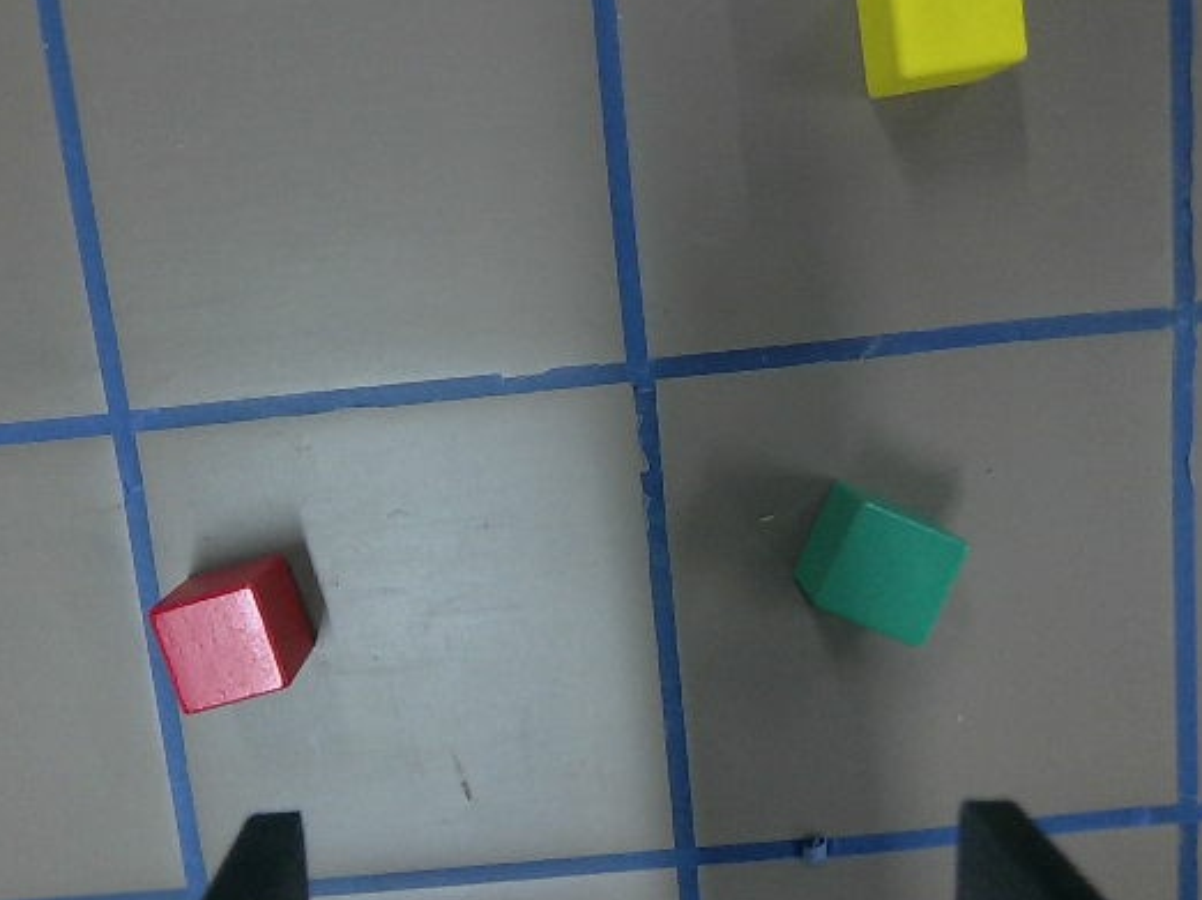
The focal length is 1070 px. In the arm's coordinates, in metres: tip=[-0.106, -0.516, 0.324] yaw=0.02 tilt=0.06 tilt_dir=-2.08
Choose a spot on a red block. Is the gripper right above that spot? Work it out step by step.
Red block: at (236, 631)
Spot straight below the gripper: (591, 454)
Gap right in the picture ≈ -0.153 m
Gap up in the picture ≈ -0.070 m
Picture right, in the arm's axes = (cos(yaw), sin(yaw)) = (cos(0.02), sin(0.02)) = (1.000, 0.020)
Picture up, in the arm's axes = (-sin(yaw), cos(yaw)) = (-0.020, 1.000)
Move = gap right · picture right + gap up · picture up = -0.153 · (1.000, 0.020) + (-0.070) · (-0.020, 1.000) = (-0.152, -0.073) m
Target = tip + move = (-0.106, -0.516) + (-0.152, -0.073) = (-0.258, -0.589) m
Length of the move = √((-0.152)² + (-0.073)²) = 0.169 m
Lined up (within 0.02 m)? 0.169 ≥ 0.02, so no
